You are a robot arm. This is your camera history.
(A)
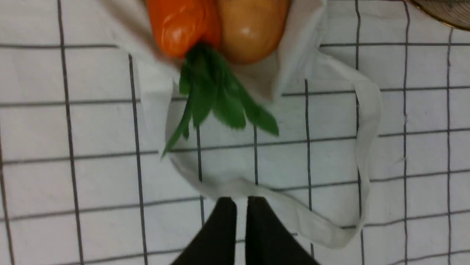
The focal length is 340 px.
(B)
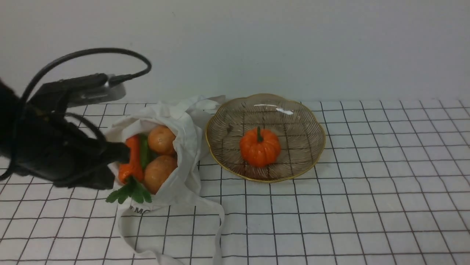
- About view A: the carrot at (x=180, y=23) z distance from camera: 19 cm
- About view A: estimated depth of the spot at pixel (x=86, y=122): 26 cm
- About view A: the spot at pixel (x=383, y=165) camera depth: 31 cm
